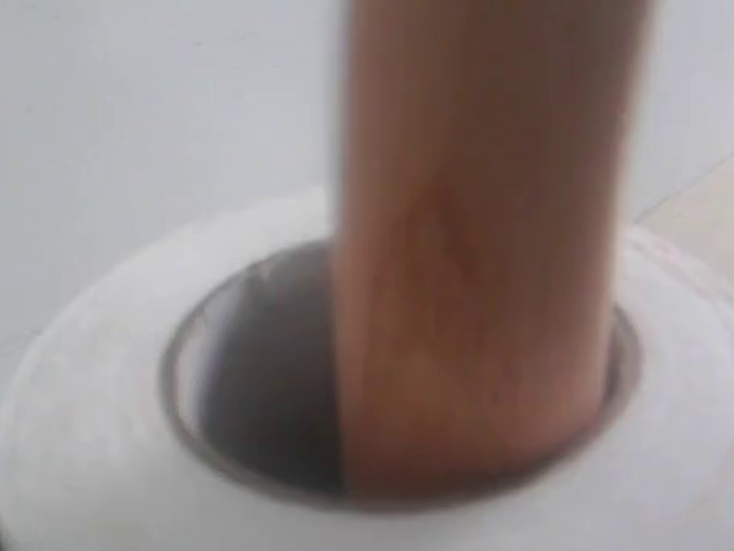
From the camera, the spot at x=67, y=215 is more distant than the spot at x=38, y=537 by 9 inches.
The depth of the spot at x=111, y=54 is 12 inches.
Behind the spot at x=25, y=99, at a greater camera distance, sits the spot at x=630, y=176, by 14 inches.
